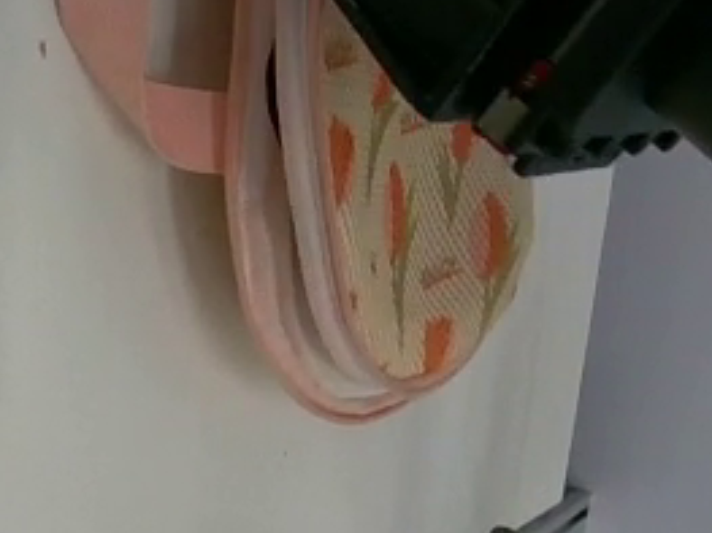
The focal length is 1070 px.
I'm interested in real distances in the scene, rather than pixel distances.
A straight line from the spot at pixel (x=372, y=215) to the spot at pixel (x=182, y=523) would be 10.7 centimeters long.
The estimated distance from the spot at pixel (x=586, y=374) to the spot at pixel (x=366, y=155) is 55.6 centimeters.
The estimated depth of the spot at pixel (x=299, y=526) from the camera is 38.6 centimeters.
